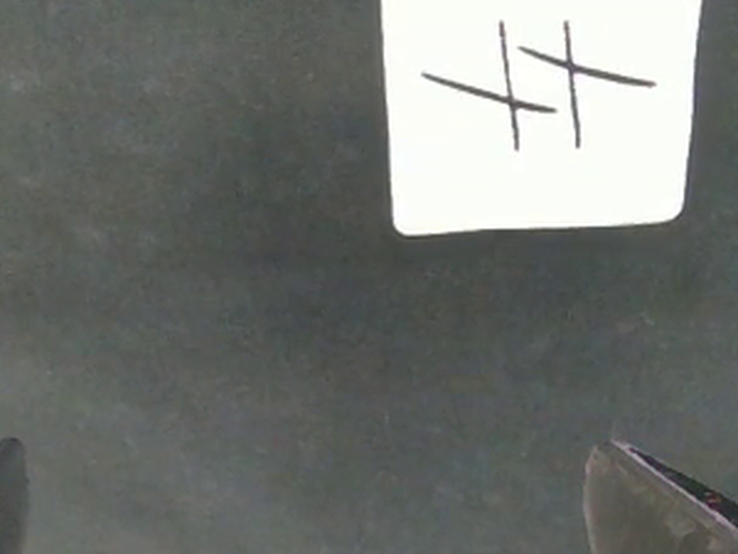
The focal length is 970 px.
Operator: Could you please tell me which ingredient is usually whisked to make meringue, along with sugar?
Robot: Egg whites
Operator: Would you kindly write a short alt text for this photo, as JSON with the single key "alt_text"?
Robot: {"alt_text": "A white card with crossing dark lines on a dark grey surface, with gripper tips at the bottom edge"}
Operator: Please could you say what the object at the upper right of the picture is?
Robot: It is a white card or piece of paper with rounded corners and dark lines drawn on it.
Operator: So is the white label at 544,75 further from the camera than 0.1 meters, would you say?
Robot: yes
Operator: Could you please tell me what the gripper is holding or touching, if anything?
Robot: The gripper doesn't appear to be holding anything.
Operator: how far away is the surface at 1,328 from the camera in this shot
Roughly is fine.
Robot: about 0.19 meters
